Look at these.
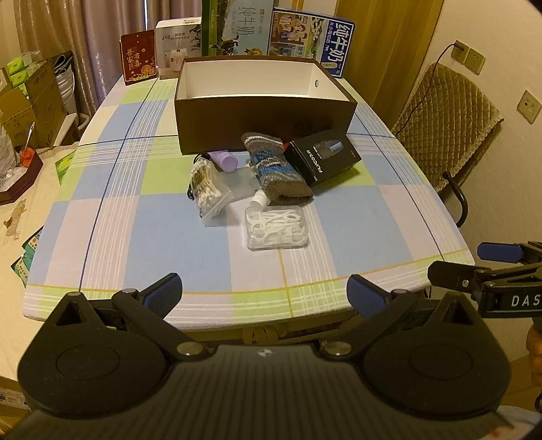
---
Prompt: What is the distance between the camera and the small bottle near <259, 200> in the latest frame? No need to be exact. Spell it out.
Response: thirty-seven centimetres

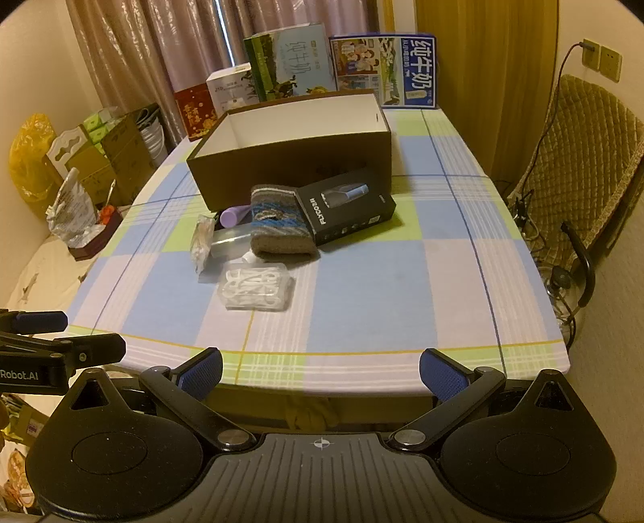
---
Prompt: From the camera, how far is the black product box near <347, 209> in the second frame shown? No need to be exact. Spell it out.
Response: forty centimetres

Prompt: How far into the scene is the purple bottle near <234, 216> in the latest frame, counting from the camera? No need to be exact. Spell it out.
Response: forty-two centimetres

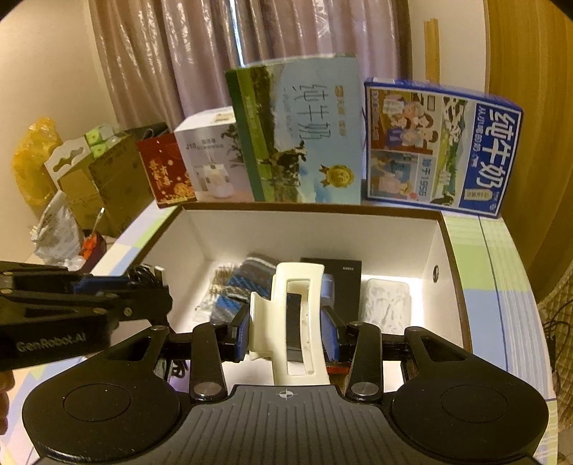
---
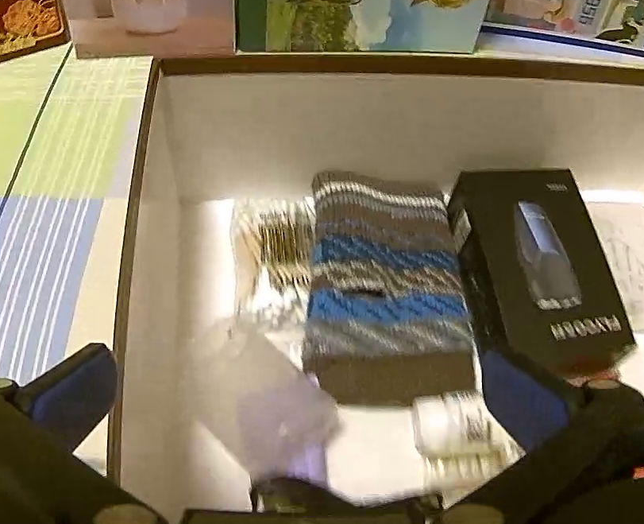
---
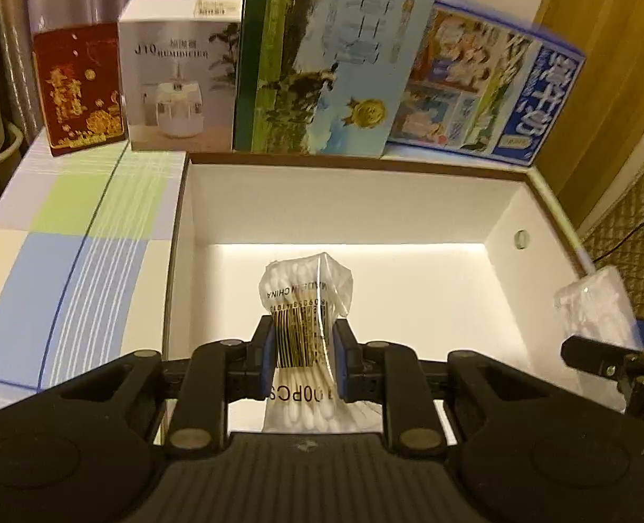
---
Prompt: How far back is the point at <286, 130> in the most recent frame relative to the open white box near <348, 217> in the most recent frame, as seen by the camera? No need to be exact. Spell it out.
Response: nine centimetres

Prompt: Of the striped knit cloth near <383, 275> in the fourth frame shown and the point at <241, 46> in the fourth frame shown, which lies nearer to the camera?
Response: the striped knit cloth near <383, 275> in the fourth frame shown

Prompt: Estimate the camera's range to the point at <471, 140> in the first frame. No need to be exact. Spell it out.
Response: sixty-eight centimetres

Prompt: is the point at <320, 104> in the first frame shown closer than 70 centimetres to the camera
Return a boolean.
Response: true

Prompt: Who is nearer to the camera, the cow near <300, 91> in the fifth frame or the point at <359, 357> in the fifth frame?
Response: the point at <359, 357> in the fifth frame

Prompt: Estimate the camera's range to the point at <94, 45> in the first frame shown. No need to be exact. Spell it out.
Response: one hundred seven centimetres

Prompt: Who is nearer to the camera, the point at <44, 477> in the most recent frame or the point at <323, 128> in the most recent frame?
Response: the point at <44, 477> in the most recent frame

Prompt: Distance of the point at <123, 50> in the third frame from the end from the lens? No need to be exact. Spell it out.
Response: one hundred eleven centimetres

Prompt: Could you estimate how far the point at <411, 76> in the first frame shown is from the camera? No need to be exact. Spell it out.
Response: ninety-two centimetres

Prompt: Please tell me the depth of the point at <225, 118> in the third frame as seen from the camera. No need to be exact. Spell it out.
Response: forty-two centimetres

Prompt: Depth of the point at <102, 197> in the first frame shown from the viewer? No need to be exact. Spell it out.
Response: thirty-eight centimetres

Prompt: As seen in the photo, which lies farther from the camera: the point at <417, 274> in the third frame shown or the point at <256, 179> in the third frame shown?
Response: the point at <256, 179> in the third frame shown

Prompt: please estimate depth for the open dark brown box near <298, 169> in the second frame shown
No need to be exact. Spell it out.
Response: forty-six centimetres

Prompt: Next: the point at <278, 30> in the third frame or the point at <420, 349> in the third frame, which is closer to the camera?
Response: the point at <420, 349> in the third frame

